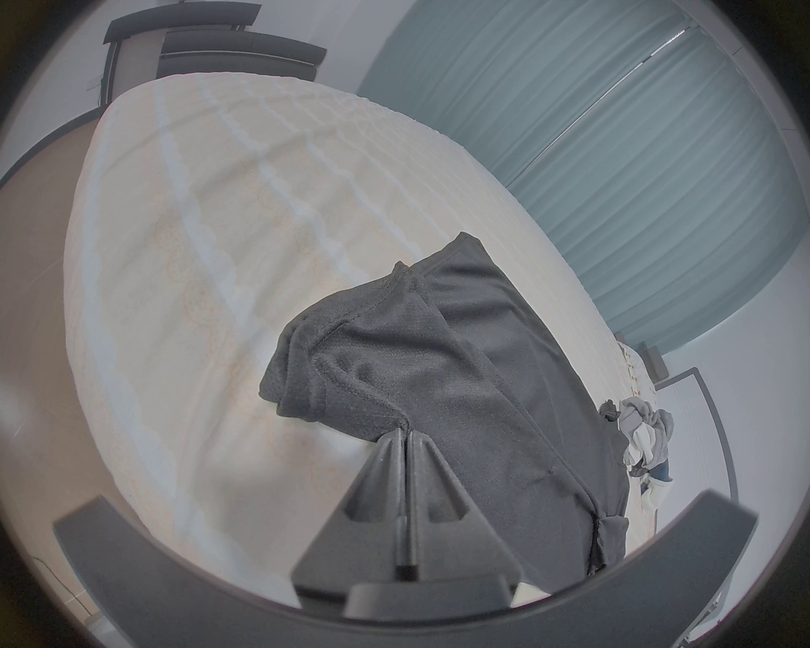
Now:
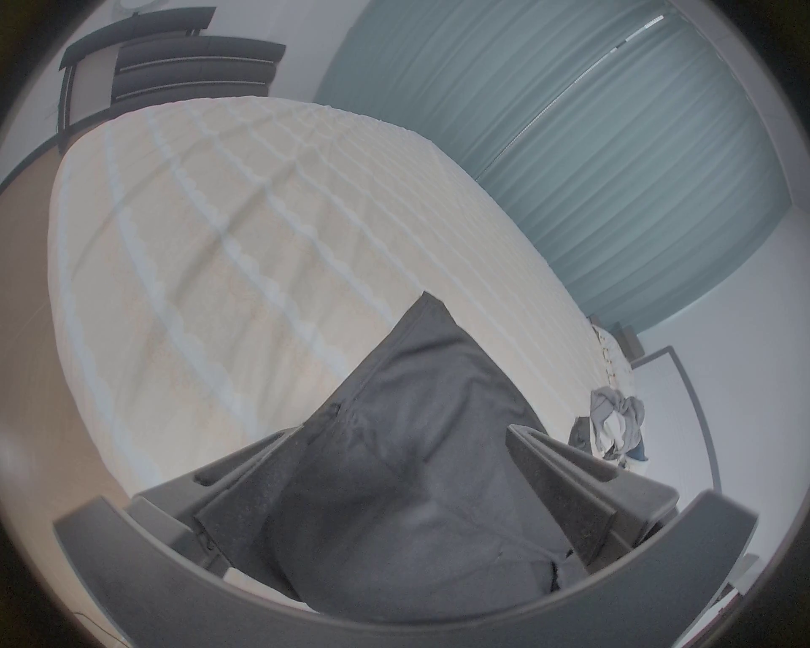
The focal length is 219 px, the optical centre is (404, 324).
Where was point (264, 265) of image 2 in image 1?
[297, 188]
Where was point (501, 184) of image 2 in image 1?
[530, 194]
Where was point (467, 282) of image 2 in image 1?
[500, 258]
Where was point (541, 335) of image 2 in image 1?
[572, 331]
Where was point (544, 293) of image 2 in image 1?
[573, 296]
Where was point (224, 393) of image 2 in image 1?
[222, 282]
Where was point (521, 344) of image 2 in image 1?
[554, 331]
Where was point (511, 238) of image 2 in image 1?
[540, 241]
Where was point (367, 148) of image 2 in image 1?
[403, 135]
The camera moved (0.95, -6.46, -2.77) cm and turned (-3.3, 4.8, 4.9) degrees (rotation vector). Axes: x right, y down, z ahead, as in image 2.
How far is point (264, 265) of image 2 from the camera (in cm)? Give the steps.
Same point in image 1: (297, 188)
Lens distortion: too large to triangulate
Depth by eye: about 17.1 cm
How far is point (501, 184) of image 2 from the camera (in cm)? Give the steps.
Same point in image 1: (530, 194)
Lens distortion: too large to triangulate
Depth by eye: about 122.8 cm
